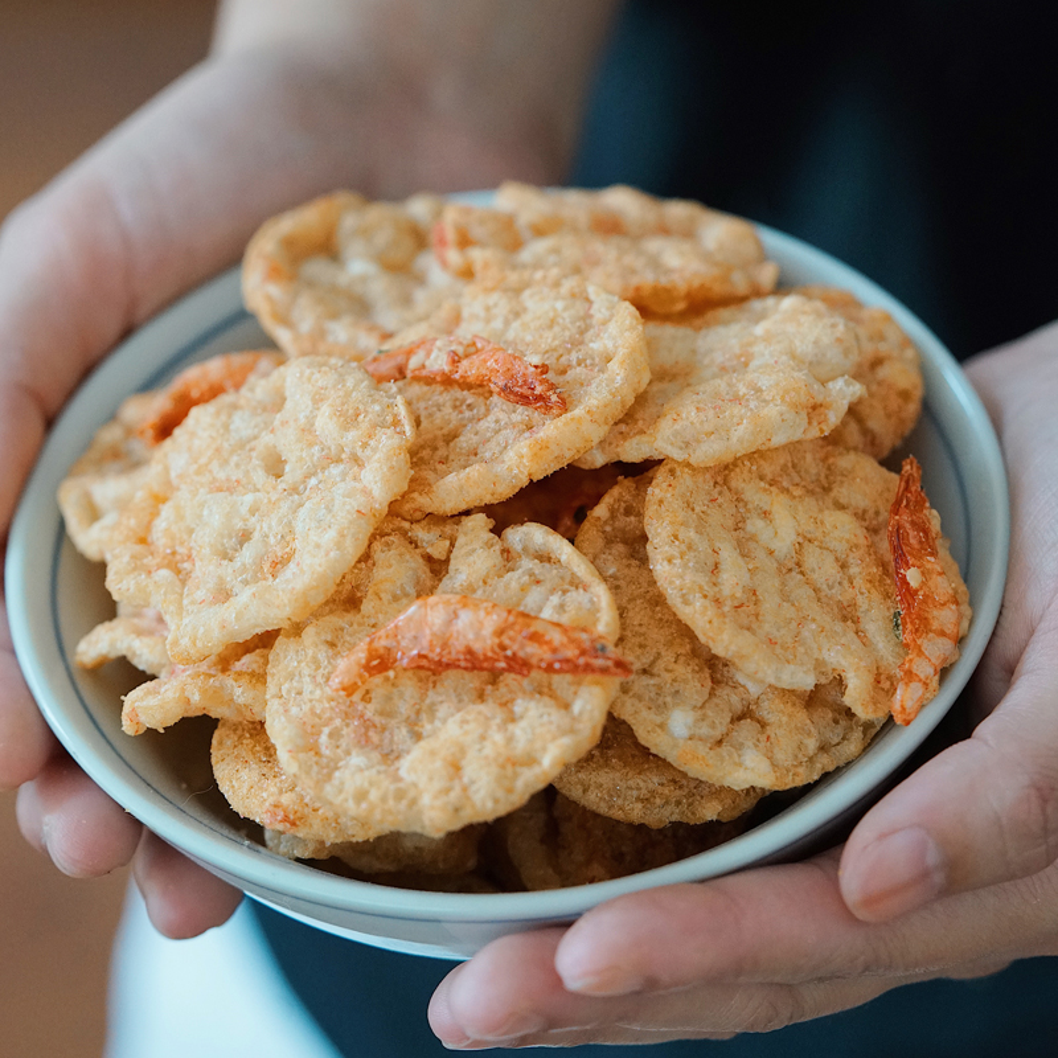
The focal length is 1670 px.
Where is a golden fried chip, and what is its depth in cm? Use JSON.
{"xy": [442, 713], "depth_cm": 24.3}
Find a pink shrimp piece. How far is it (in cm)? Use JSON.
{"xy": [475, 643], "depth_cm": 23.8}
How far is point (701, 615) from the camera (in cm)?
24.7
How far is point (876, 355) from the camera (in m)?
0.301
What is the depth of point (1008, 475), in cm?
29.5
